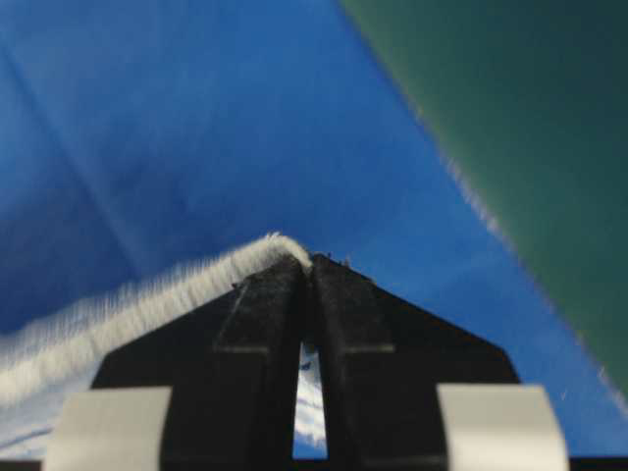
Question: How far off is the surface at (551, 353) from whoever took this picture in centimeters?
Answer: 31.3 centimeters

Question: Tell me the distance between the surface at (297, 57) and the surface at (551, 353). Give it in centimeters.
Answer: 20.7 centimeters

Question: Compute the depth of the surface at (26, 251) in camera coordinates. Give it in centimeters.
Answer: 31.6 centimeters

